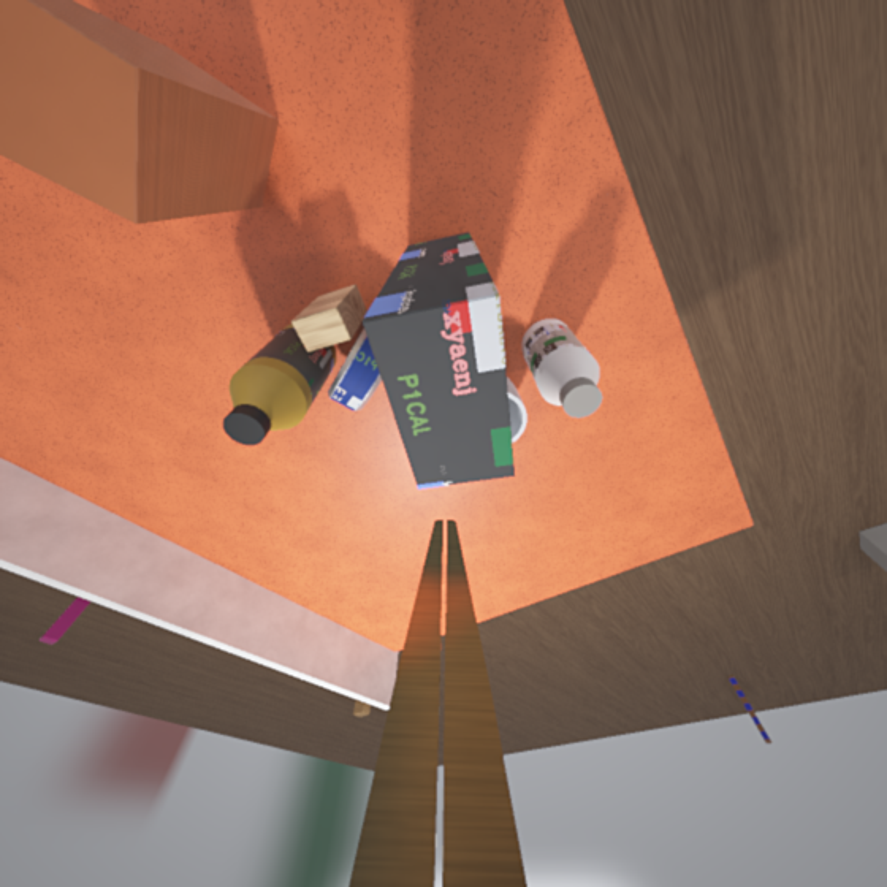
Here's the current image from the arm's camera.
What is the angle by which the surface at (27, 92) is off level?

0 degrees

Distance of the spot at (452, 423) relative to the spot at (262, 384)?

0.179 m

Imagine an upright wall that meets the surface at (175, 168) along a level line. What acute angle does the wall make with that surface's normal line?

90 degrees

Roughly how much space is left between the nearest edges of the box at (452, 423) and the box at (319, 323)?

0.055 m

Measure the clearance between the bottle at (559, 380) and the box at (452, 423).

0.042 m

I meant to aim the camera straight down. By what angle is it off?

37 degrees

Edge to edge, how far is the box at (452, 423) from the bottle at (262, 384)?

0.101 m

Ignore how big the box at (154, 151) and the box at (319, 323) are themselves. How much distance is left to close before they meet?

0.080 m

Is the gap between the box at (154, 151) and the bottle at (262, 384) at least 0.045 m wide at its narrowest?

Yep

